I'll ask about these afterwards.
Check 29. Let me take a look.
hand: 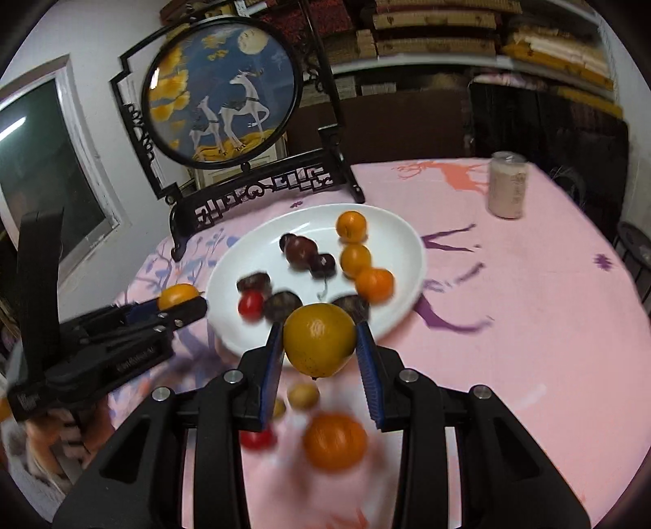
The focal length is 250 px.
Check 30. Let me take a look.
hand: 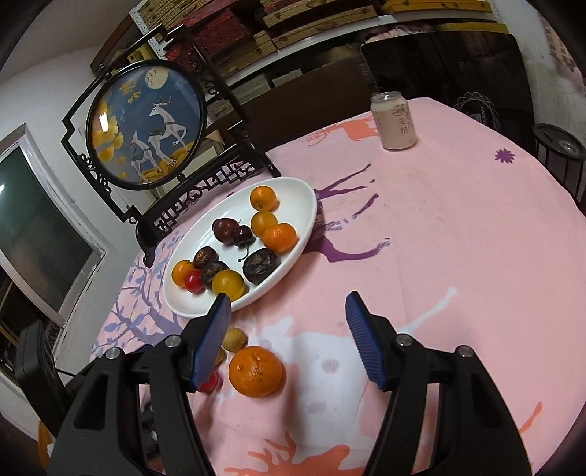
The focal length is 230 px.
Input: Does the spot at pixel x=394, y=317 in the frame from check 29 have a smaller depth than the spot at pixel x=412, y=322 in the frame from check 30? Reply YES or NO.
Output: NO
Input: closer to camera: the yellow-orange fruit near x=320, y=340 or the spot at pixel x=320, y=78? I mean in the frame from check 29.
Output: The yellow-orange fruit near x=320, y=340
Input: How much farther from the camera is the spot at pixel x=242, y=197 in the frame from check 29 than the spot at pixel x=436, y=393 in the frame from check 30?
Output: 0.375 m
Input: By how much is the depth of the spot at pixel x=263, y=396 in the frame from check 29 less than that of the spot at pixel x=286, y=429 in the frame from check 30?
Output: 0.059 m
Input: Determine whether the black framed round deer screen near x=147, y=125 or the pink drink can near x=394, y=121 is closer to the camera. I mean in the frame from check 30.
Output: The pink drink can
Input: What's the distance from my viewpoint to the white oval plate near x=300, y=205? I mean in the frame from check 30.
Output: 0.304 m
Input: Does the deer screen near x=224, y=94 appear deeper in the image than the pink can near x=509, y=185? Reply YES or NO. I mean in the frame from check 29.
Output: YES
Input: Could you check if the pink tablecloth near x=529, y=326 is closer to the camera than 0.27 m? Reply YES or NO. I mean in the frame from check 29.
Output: YES
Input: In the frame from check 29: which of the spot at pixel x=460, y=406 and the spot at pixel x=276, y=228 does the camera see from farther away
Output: The spot at pixel x=276, y=228
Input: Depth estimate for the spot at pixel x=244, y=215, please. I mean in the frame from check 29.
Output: 0.496 m
